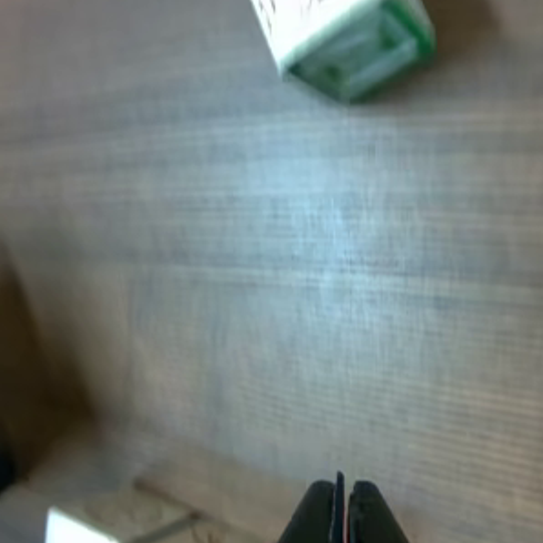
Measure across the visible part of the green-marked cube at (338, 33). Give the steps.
True span ≈ 3.9 cm
Edge pixels: (265, 33), (432, 33)
Span in the image = 432 - 265 = 167 px
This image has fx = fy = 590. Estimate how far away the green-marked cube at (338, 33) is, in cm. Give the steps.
Depth = focal length · true span / span in the image = 590 · 3.9 / 167 = 13.8 cm
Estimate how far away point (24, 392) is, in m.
0.22
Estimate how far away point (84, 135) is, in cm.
20.8
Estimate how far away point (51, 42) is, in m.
0.22
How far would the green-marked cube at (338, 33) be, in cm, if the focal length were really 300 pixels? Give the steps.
Depth = focal length · true span / span in the image = 300 · 3.9 / 167 = 7.0 cm
